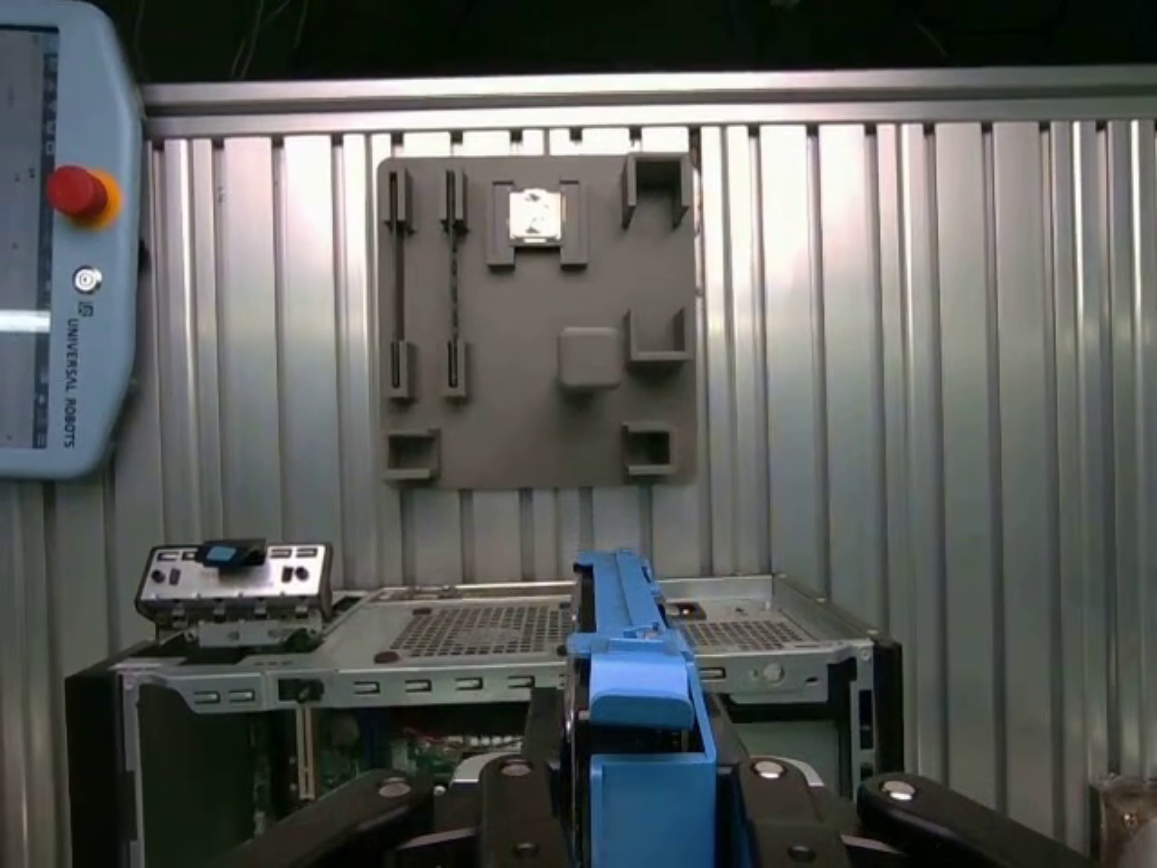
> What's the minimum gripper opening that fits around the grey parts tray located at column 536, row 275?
~20.1 centimetres.
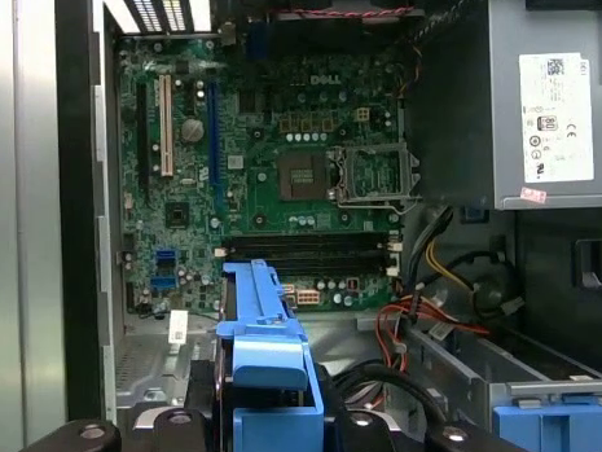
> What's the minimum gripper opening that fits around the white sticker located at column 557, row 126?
~4.2 centimetres.
